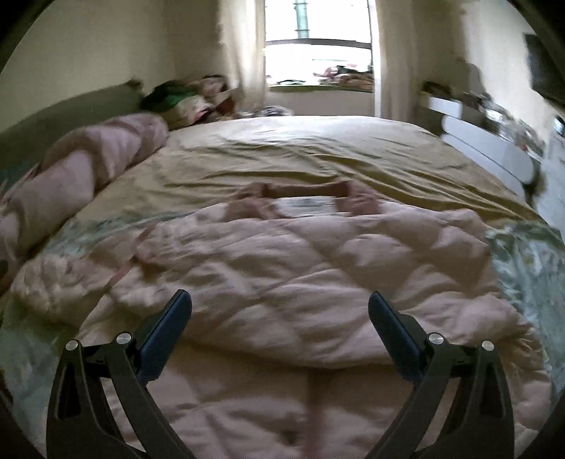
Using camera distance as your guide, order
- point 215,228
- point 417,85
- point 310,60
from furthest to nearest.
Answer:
point 310,60
point 417,85
point 215,228

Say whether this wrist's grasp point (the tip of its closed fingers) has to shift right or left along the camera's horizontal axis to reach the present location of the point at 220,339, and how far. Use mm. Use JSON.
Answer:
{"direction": "left", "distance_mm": 48}

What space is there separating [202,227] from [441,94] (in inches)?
104.72

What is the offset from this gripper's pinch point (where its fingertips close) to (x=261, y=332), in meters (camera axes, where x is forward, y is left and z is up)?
(0.020, 0.015, -0.038)

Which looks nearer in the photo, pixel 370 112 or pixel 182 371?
pixel 182 371

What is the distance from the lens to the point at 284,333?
14.7 centimetres

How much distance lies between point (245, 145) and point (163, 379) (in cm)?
72.4

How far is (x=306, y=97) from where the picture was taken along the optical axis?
2.096m

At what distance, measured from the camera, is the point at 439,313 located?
0.144 metres

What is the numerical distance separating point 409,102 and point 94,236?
2.768 meters

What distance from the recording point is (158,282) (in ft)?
0.655

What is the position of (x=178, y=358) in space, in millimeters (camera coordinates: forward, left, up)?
(150, 89, -110)

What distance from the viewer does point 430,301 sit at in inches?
6.11

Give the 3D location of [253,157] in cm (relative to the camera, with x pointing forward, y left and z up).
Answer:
(60.8, 8.0, 21.8)

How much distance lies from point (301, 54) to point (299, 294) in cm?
322.8

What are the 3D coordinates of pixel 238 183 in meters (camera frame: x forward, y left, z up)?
(0.473, 0.095, 0.110)

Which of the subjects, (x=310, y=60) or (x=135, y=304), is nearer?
(x=135, y=304)

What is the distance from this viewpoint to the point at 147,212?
41.4cm

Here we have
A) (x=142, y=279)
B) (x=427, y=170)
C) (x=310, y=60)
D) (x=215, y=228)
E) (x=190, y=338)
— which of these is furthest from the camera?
(x=310, y=60)

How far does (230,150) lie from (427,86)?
248.8 centimetres

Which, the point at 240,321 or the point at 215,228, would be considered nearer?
the point at 240,321

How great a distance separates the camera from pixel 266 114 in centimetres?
193.1

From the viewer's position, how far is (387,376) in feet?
0.403

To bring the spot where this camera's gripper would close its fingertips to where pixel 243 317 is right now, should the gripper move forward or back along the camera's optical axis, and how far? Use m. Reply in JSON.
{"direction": "forward", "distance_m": 0.029}

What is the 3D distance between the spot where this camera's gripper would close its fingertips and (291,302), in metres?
0.040

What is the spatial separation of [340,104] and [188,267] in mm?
2495

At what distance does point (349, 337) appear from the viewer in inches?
5.47
